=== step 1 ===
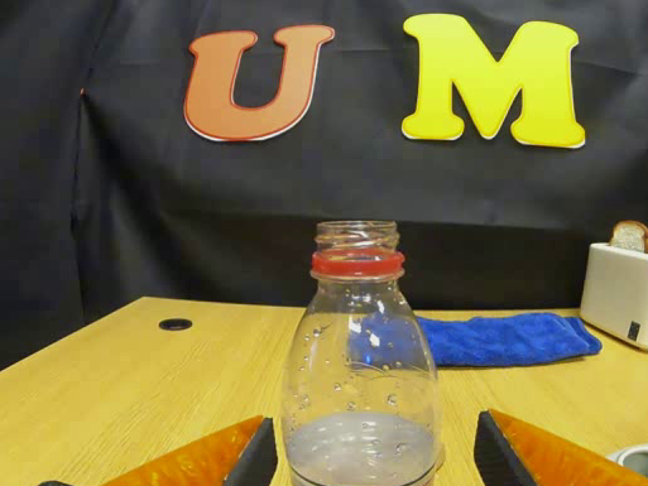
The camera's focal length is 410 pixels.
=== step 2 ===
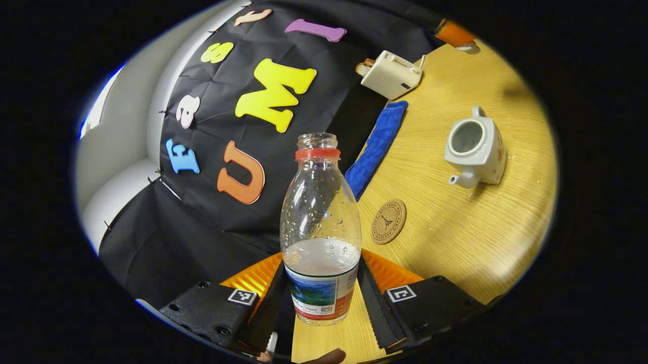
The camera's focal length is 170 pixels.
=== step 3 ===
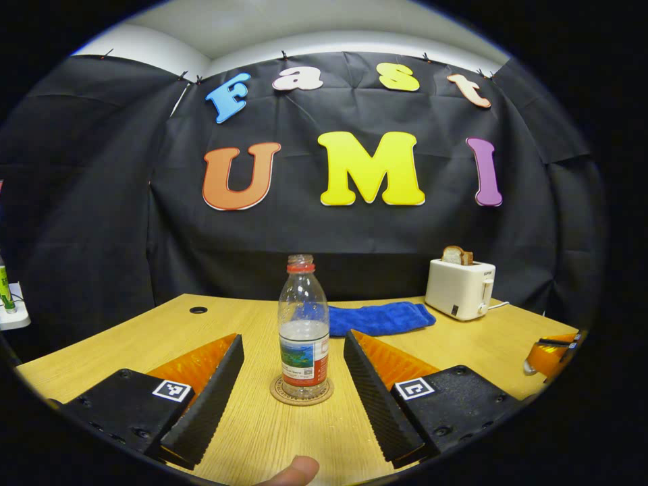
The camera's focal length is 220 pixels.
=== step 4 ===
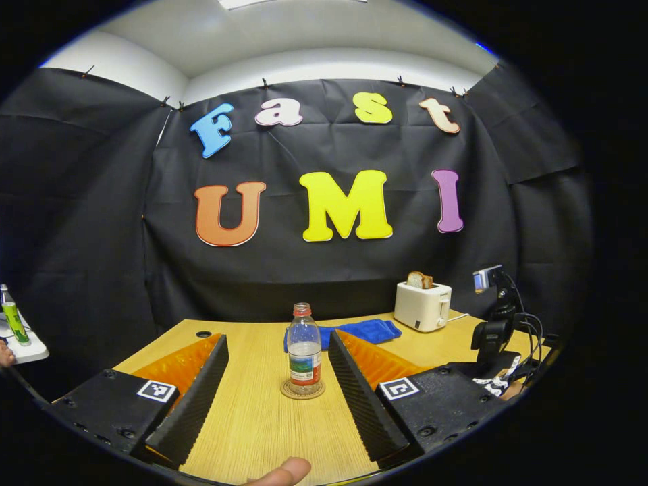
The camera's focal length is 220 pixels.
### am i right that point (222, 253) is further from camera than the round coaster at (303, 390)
Yes

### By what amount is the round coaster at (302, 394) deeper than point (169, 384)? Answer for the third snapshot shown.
14.1 centimetres

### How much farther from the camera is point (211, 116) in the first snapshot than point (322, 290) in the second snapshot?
57.8 centimetres

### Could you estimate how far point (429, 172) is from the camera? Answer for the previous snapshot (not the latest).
61.0 centimetres

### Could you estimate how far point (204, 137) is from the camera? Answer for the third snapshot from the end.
62.9 centimetres

